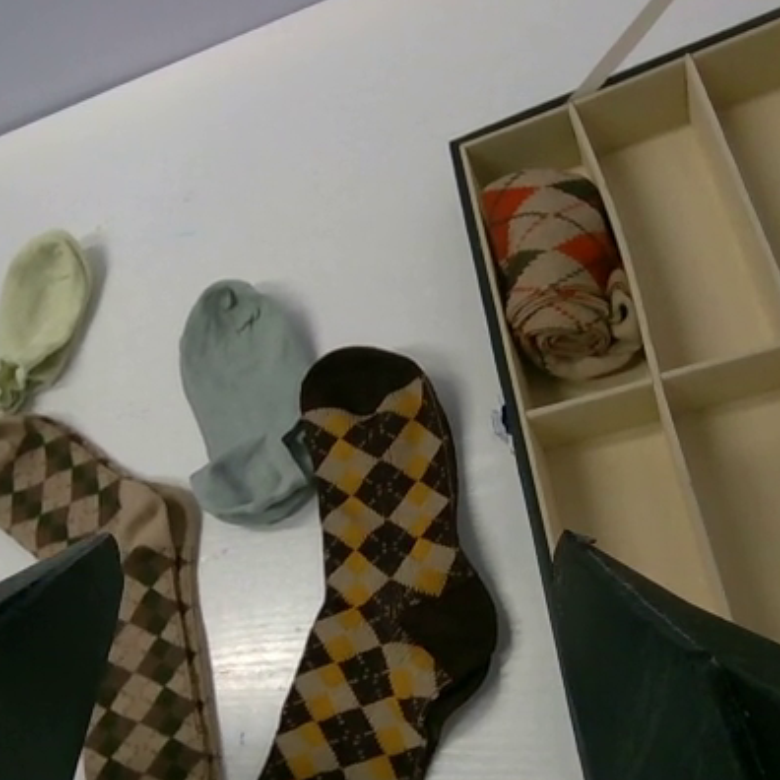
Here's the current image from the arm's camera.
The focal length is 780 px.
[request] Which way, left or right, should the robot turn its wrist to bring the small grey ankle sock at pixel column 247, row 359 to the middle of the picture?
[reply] left
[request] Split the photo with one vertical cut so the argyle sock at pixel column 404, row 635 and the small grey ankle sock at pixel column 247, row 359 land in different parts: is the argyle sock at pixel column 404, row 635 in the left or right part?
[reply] right
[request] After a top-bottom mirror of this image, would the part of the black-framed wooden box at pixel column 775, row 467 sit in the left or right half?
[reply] right
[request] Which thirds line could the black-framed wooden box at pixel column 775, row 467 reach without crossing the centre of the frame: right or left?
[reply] right
